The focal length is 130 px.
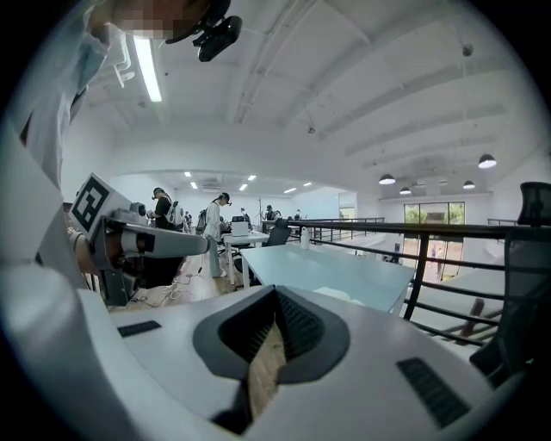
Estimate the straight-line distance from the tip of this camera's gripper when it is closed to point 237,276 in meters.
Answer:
2.50

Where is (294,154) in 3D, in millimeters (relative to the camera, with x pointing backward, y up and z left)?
(-3475, 1938, -502)

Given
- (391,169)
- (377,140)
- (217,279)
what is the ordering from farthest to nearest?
(391,169), (377,140), (217,279)

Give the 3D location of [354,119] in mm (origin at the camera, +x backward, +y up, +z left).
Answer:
(-2558, 2675, -2004)

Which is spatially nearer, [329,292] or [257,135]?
[329,292]

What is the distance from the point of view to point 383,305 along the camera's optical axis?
348 millimetres

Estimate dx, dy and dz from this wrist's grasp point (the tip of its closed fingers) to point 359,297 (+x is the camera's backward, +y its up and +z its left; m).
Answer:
(-0.323, -0.255, -0.339)

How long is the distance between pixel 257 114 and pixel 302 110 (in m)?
1.07

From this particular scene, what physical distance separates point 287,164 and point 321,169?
1.29 metres

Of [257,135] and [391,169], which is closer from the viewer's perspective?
[257,135]

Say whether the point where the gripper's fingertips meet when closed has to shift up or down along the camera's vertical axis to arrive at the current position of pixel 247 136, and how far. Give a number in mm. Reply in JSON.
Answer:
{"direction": "up", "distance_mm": 2183}

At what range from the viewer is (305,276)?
2.220ft

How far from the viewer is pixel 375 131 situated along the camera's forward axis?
2.89 meters

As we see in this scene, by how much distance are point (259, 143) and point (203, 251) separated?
138.84 inches

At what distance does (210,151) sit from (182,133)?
0.83m

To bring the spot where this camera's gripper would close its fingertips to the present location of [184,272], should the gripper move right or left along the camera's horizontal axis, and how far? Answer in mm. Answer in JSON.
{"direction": "left", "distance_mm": 1914}

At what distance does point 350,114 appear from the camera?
2543 mm

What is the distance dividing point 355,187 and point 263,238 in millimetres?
4574

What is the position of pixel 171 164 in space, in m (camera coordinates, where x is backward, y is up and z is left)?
(-2.166, 1.226, 2.249)

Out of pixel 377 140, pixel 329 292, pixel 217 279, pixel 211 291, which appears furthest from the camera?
pixel 377 140

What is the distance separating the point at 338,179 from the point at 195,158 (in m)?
4.44

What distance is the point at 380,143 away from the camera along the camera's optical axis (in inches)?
122.83

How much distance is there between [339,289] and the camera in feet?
1.66

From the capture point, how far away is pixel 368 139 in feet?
11.07

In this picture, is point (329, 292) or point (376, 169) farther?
point (376, 169)

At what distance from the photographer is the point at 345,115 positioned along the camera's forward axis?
2.61 metres

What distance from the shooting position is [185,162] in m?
2.29
